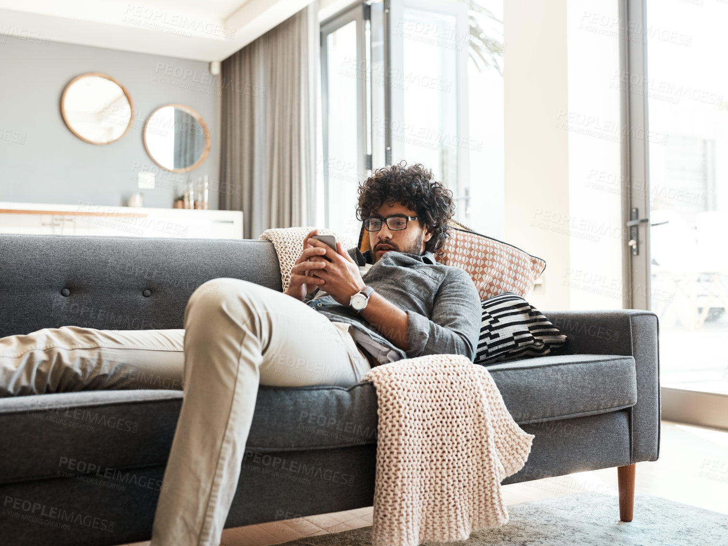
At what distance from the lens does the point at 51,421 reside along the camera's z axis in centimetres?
107

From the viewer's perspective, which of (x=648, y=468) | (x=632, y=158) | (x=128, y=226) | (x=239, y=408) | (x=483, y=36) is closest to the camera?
(x=239, y=408)

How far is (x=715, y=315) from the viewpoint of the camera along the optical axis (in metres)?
2.96

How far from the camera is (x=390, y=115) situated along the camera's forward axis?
445cm

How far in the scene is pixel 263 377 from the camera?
3.93 ft

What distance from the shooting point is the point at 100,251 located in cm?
183

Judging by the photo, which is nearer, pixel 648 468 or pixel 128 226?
pixel 648 468

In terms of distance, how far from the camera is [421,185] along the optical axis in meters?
1.85

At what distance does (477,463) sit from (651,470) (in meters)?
1.22

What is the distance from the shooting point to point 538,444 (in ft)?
5.04

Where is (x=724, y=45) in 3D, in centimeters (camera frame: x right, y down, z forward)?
(157, -99, 295)

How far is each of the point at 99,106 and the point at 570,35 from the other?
12.9 ft

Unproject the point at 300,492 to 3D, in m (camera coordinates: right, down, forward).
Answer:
(-0.12, 0.41, 1.26)

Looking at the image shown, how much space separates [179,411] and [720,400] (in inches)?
98.5

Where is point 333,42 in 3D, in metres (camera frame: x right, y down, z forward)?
(-0.23, -1.74, 5.07)

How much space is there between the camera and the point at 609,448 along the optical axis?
1663 mm

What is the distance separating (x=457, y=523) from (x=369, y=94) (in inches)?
147

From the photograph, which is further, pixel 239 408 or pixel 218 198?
pixel 218 198

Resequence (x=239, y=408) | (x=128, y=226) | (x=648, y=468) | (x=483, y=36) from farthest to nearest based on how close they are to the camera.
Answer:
(x=128, y=226)
(x=483, y=36)
(x=648, y=468)
(x=239, y=408)

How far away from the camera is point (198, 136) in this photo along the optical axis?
601 cm

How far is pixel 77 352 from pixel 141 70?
16.6ft

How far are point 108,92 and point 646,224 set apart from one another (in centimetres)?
440

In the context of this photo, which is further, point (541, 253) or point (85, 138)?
point (85, 138)
